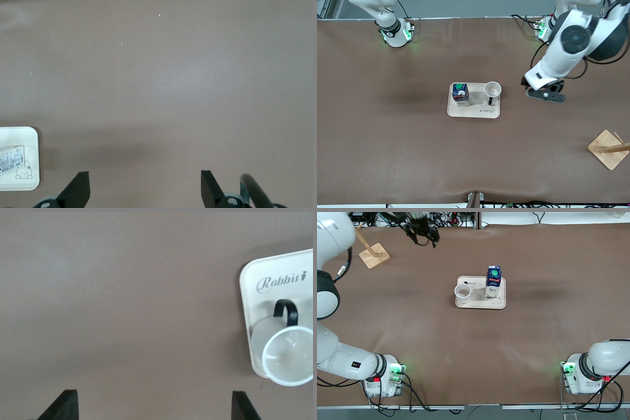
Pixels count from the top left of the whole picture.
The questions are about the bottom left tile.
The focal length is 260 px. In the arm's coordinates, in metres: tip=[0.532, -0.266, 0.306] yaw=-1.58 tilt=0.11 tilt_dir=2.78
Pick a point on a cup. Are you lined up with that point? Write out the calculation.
Cup: at (293, 356)
Going straight down, the gripper lands at: (171, 308)
Error right in the picture: about 0.218 m
Error up in the picture: about -0.089 m
Picture right, in the arm's axes = (cos(yaw), sin(yaw)) = (cos(-1.58), sin(-1.58)) = (-0.009, -1.000)
Picture up, in the arm's axes = (-sin(yaw), cos(yaw)) = (1.000, -0.009)
Move = error right * picture right + error up * picture up = 0.218 * (-0.009, -1.000) + (-0.089) * (1.000, -0.009) = (-0.091, -0.217) m
Target = tip + move = (0.532, -0.266) + (-0.091, -0.217) = (0.441, -0.483) m
Length of the move = sqrt((-0.091)^2 + (-0.217)^2) = 0.235 m
Lined up (within 0.02 m)? 0.235 >= 0.02, so no
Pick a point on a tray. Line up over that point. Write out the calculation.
Tray: at (270, 276)
Going straight down, the gripper lands at: (171, 308)
Error right in the picture: about 0.172 m
Error up in the picture: about 0.055 m
Picture right, in the arm's axes = (cos(yaw), sin(yaw)) = (cos(-1.58), sin(-1.58)) = (-0.009, -1.000)
Picture up, in the arm's axes = (-sin(yaw), cos(yaw)) = (1.000, -0.009)
Move = error right * picture right + error up * picture up = 0.172 * (-0.009, -1.000) + 0.055 * (1.000, -0.009) = (0.053, -0.172) m
Target = tip + move = (0.532, -0.266) + (0.053, -0.172) = (0.585, -0.438) m
Length of the move = sqrt(0.053^2 + (-0.172)^2) = 0.180 m
Already lined up (within 0.02 m)? 0.180 >= 0.02, so no
